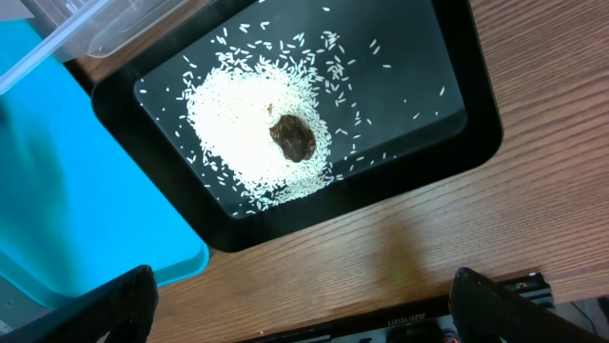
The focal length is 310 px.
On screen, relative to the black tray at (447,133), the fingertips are lower.
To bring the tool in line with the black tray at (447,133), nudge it right.
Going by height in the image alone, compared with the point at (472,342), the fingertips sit higher.
